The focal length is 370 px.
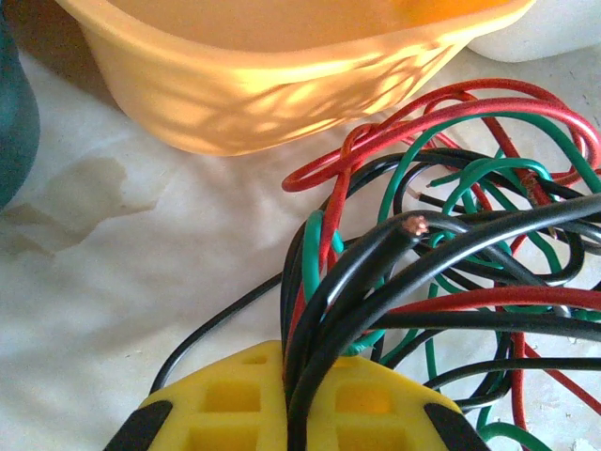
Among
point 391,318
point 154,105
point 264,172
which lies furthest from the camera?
point 264,172

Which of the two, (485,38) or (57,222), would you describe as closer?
(57,222)

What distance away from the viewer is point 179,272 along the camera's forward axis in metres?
0.126

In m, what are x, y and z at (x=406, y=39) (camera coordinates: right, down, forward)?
(0.028, -0.048, 0.093)

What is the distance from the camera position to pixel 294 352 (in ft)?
0.210

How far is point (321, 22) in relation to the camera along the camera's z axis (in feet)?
0.567

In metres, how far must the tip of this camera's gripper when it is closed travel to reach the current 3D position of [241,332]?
0.036

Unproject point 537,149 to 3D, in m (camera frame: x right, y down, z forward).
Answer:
(0.127, -0.041, 0.191)

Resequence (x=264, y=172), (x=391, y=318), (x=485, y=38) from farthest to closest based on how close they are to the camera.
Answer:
(x=485, y=38)
(x=264, y=172)
(x=391, y=318)

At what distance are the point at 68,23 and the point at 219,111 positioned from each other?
0.306 feet

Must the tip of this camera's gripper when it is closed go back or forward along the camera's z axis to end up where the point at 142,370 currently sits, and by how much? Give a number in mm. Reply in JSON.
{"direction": "forward", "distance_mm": 20}

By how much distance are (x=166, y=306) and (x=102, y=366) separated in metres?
0.025

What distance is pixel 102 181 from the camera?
128 mm

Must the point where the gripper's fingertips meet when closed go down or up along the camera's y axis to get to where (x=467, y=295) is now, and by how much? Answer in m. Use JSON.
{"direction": "up", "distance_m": 0.022}

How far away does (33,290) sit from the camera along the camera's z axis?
11.2cm

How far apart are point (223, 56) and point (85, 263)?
8.2 cm

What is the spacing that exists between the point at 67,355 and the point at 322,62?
109mm

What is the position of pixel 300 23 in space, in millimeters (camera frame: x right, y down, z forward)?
(3, -95, 170)

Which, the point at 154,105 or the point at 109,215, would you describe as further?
the point at 109,215

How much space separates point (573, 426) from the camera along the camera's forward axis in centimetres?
14.7

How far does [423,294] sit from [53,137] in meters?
0.147

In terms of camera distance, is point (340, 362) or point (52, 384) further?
point (52, 384)

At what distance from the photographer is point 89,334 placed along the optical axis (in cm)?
11.3

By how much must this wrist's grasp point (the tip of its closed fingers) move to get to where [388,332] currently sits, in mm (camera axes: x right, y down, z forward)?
(34, 4, 44)

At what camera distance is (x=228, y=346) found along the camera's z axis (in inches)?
4.82

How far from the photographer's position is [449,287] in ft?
0.443

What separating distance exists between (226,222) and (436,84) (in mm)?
130
